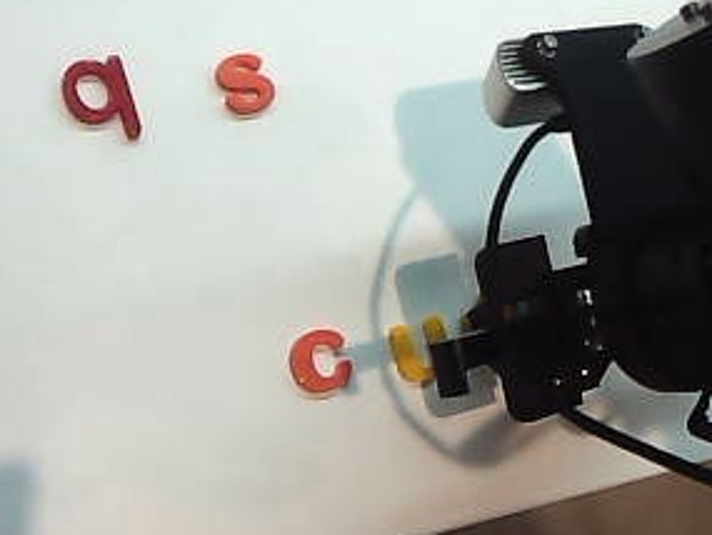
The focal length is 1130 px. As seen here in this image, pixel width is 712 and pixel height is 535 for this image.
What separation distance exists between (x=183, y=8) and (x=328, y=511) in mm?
201

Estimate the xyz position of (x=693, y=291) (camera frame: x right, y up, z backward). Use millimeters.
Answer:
(100, -8, -328)

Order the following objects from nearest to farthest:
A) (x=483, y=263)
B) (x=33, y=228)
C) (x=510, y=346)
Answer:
1. (x=510, y=346)
2. (x=483, y=263)
3. (x=33, y=228)

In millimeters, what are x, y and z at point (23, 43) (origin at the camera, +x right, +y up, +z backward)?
(-120, 83, -437)

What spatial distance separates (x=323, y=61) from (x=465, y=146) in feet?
0.227

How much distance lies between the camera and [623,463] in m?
0.474

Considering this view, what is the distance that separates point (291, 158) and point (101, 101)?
7.3 cm

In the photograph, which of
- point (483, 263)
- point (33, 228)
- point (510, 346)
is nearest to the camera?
point (510, 346)

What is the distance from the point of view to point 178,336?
17.03 inches

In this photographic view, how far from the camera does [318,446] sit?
440 mm

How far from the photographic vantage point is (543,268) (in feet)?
1.242

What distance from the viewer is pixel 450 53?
48.6cm

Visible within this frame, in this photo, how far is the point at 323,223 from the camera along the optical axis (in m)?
0.456

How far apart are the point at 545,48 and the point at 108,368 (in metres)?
0.191

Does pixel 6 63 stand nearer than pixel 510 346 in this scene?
No

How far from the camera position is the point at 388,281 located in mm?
459

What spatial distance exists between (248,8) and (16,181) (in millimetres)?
111

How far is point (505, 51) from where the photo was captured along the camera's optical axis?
0.380 m

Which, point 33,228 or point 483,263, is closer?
point 483,263

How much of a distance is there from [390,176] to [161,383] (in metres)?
0.121

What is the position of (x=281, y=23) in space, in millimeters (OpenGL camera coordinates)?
(-30, 99, -466)

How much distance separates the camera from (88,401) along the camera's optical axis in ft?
1.379

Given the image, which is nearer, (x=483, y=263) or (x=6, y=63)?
(x=483, y=263)
